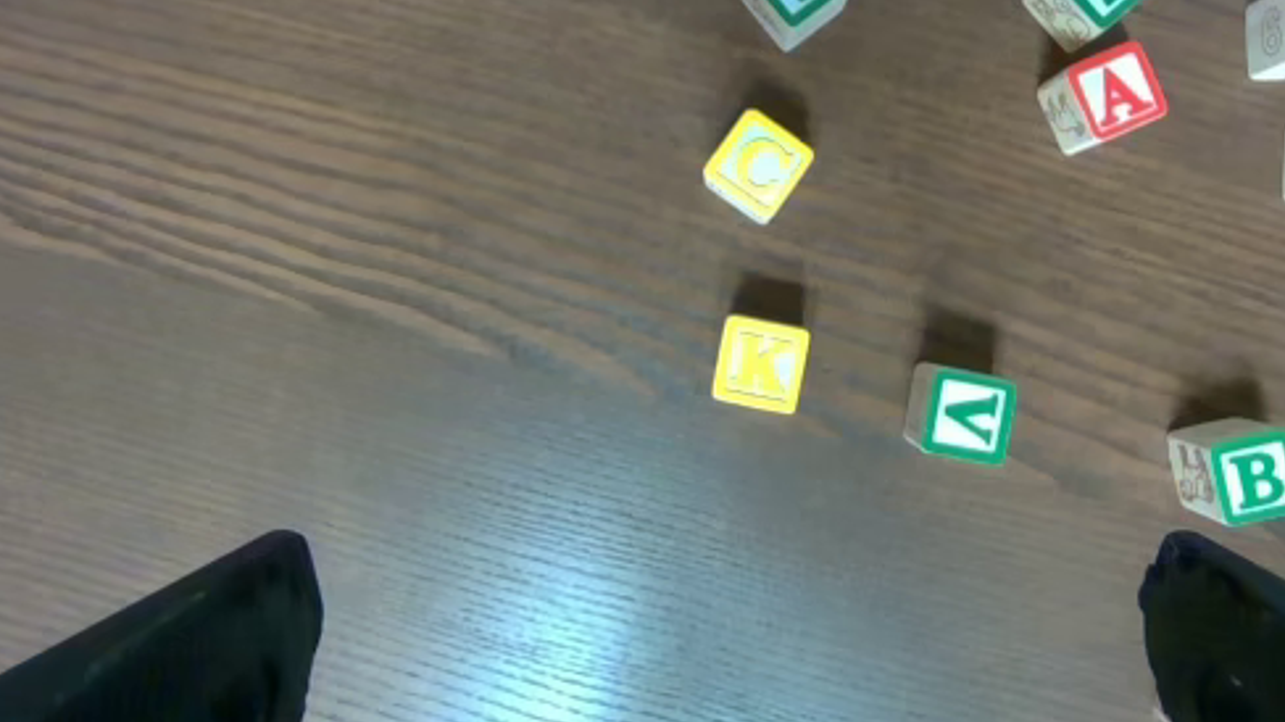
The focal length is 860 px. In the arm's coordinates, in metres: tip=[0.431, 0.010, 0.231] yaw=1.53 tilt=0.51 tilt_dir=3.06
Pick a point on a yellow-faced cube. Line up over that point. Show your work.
Yellow-faced cube: pixel (764, 346)
Spot straight below the gripper: (704, 399)
Gap right in the image ≈ 0.021 m
Gap up in the image ≈ 0.022 m
Image right, in the arm's axes = (cos(yaw), sin(yaw)) = (cos(1.53), sin(1.53)) = (0.041, 0.999)
Image up, in the arm's axes = (-sin(yaw), cos(yaw)) = (-0.999, 0.041)
Move = gap right · image right + gap up · image up = 0.021 · (0.041, 0.999) + 0.022 · (-0.999, 0.041) = (-0.021, 0.022) m
Target = tip + move = (0.431, 0.010) + (-0.021, 0.022) = (0.410, 0.032) m
Length of the move = √((-0.021)² + 0.022²) = 0.030 m
Already lined up (within 0.02 m)? 0.030 ≥ 0.02, so no
